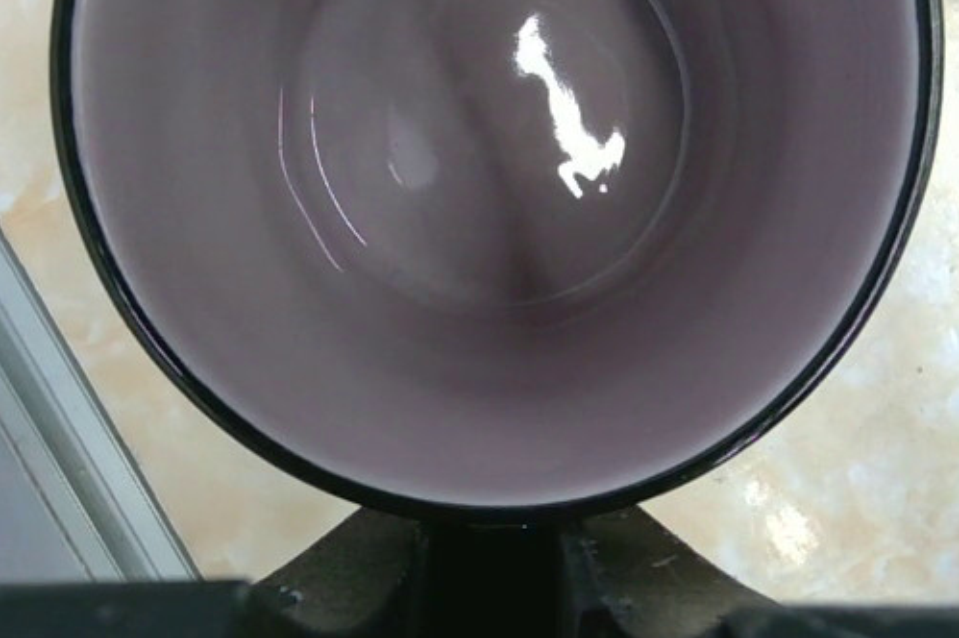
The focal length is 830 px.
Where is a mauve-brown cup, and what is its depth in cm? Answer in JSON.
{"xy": [498, 123], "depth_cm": 13.5}
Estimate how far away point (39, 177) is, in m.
0.220
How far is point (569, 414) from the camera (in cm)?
10.8
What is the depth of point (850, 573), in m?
0.219
